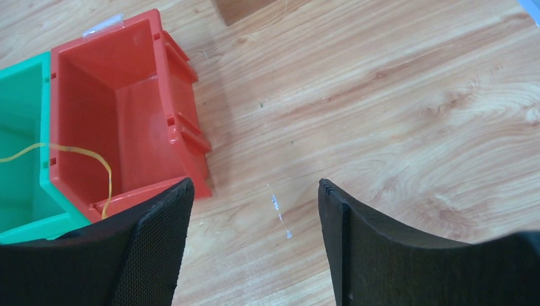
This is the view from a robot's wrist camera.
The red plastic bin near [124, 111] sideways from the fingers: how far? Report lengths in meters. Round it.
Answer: It comes to 0.17 m left.
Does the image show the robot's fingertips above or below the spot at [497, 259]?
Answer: In the image, the robot's fingertips are above the spot at [497, 259].
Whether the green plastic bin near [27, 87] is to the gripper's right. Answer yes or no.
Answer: no
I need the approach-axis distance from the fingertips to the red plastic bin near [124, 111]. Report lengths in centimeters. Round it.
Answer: 17 cm from the fingertips.
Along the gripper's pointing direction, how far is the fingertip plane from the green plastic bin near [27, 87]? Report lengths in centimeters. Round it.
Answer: 16 cm from the fingertips.
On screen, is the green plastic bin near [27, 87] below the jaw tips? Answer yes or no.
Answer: No.
